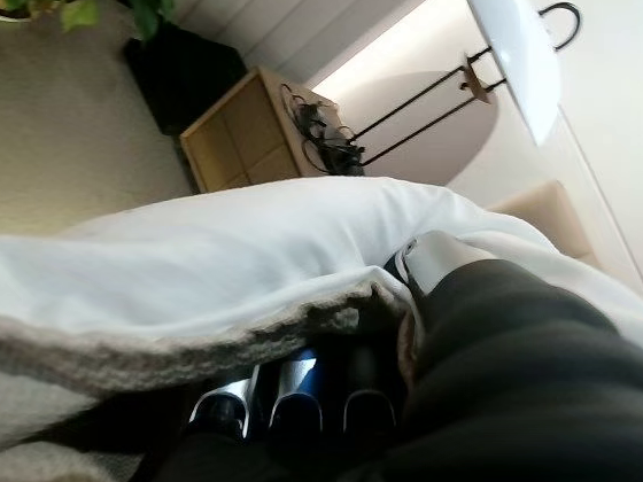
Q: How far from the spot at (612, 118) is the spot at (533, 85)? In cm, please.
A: 30.6 cm
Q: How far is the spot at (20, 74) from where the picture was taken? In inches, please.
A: 27.6 in
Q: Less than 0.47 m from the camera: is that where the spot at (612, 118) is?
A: No
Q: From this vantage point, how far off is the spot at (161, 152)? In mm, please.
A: 867 mm
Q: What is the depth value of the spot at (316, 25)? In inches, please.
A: 39.9 in
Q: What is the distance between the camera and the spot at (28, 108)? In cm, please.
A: 68.3 cm
